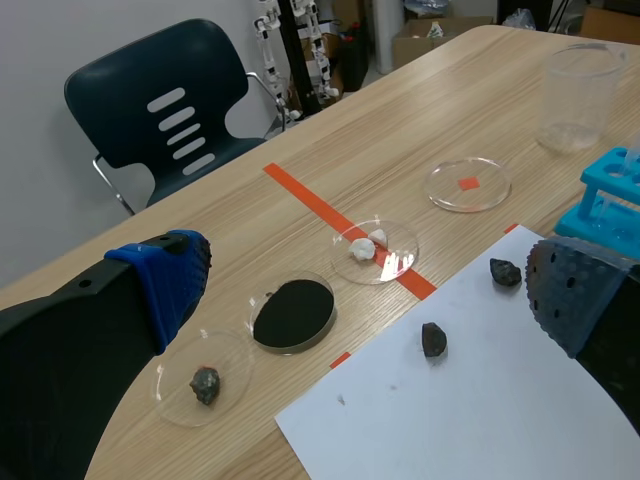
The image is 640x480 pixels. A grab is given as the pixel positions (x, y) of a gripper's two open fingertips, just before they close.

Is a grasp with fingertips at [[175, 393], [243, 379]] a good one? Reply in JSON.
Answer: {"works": true}

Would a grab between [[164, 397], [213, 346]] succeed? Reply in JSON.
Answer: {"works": false, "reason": "misses"}

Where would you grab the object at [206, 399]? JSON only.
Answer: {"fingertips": [[183, 378], [235, 401]]}

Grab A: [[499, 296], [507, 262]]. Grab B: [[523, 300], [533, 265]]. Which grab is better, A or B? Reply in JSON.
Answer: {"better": "A", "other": "slips"}

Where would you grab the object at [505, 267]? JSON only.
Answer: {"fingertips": [[477, 252], [530, 304]]}

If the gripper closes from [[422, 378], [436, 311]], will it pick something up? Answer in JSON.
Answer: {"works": true}

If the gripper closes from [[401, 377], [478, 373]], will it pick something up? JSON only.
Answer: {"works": false, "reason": "misses"}

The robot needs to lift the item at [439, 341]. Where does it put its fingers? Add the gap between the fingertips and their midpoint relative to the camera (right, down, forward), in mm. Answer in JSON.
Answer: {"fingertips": [[409, 344], [460, 342]], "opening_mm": 40, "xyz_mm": [91, 79, 321]}

